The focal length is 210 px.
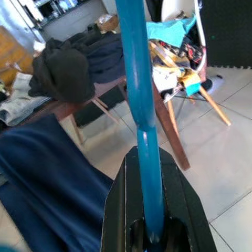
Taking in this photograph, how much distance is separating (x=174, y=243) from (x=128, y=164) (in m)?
0.031

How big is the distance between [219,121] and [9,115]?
116.1 centimetres

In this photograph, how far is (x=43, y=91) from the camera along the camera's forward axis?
75.4cm

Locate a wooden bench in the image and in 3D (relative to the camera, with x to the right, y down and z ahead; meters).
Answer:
[104, 88], at (-0.077, -0.131, 0.738)

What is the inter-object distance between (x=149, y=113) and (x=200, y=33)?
41.05 inches

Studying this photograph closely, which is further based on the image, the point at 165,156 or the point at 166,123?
the point at 166,123

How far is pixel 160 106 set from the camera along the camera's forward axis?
0.934 m

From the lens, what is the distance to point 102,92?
741 mm

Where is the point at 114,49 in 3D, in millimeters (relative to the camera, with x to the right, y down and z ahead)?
(-41, -272, 746)

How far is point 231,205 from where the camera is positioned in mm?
930

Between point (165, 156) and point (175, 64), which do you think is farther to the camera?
point (175, 64)

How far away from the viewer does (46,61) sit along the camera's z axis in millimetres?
713

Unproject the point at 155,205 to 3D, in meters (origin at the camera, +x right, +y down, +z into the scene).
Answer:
(0.009, 0.024, 0.064)

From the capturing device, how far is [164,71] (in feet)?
3.153

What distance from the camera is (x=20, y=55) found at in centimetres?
103.1

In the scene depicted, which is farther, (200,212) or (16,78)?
(16,78)

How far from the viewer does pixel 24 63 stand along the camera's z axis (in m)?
1.052
